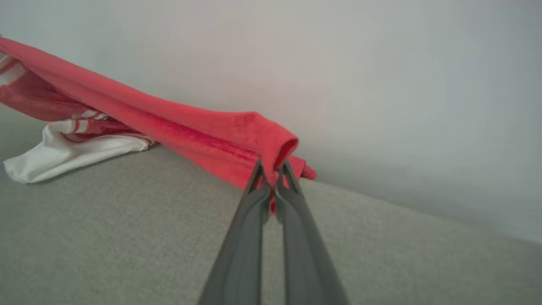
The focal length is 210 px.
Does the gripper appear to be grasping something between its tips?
Yes, it does.
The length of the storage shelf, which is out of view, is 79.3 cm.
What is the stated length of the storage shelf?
79.3 cm
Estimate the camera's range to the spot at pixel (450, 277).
Around 7 inches.
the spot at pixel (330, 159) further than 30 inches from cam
No.
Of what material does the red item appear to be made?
Fabric
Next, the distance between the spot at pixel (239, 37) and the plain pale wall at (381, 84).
Around 6 inches.
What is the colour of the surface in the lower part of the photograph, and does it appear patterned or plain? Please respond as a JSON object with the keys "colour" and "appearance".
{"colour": "grey", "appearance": "plain"}
